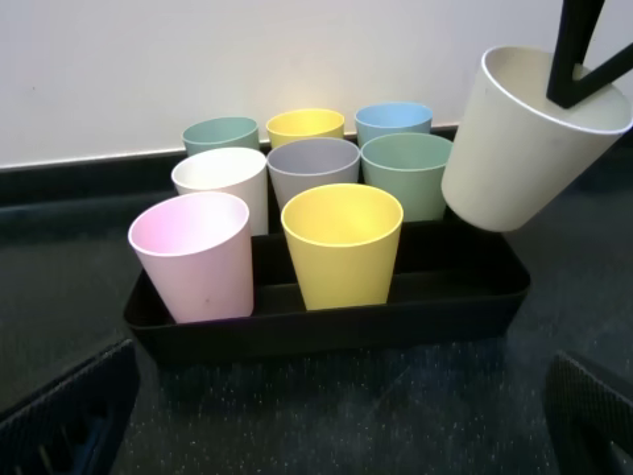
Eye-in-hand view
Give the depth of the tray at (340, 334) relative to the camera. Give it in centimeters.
29.6 centimetres

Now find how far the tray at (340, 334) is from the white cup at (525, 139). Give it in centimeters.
16.8 centimetres

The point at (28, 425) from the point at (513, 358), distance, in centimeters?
30.0 centimetres

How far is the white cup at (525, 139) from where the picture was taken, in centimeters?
22.3 centimetres

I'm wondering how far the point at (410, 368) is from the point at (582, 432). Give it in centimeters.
21.7 centimetres

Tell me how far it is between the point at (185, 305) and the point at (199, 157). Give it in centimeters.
14.7 centimetres

